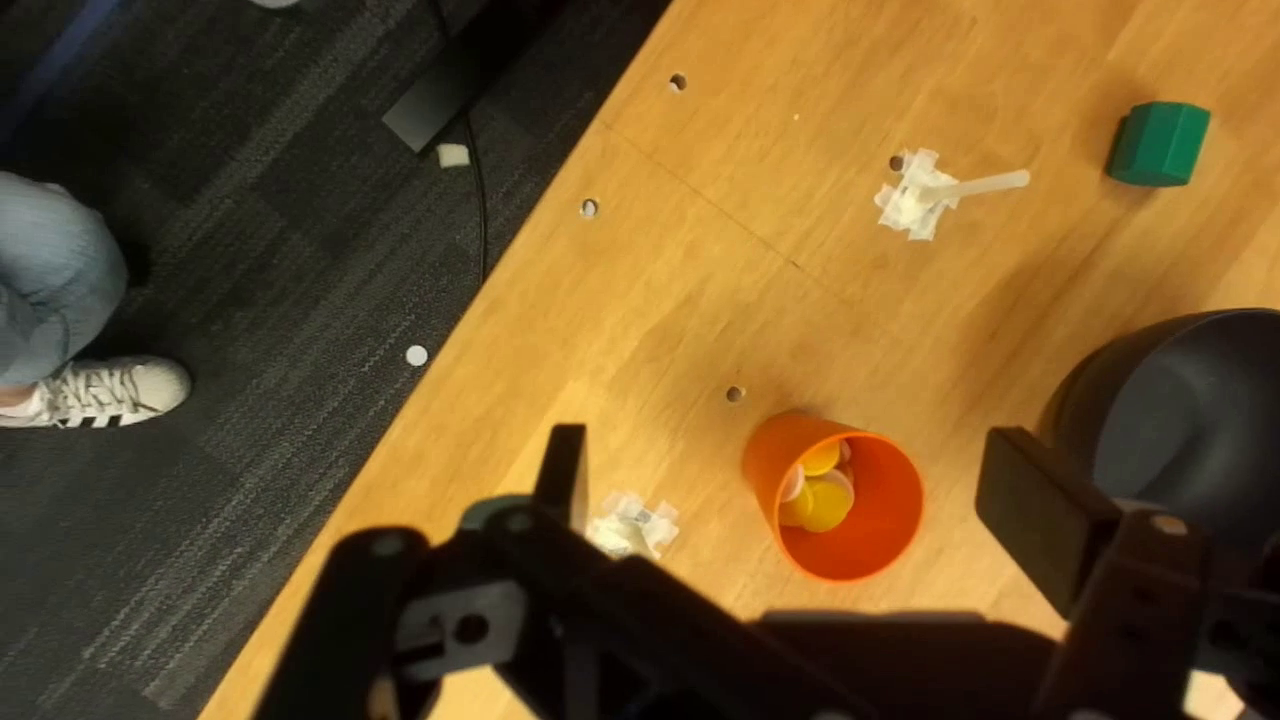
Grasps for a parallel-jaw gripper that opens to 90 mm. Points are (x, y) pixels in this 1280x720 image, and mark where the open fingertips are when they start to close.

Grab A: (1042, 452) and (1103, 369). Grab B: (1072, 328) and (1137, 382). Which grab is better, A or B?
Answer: B

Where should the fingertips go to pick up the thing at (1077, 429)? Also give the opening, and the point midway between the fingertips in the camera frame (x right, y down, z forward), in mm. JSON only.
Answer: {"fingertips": [[1064, 335], [1130, 392]], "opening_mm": 58, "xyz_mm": [258, 0, 416]}

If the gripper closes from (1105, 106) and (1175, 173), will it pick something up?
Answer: Yes

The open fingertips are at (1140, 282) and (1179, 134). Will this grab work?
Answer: No

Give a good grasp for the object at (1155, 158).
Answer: [[1108, 202], [1173, 94]]

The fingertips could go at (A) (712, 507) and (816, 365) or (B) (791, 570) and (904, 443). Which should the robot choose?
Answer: B

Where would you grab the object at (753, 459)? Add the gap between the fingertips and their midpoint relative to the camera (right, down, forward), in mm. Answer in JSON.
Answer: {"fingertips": [[749, 528], [856, 408]], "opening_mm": 90, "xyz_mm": [90, 59, 411]}

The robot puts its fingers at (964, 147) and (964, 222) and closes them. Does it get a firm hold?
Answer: Yes

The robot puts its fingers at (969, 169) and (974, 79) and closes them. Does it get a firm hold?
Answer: No

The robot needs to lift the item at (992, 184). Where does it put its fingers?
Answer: [[977, 154], [982, 211]]

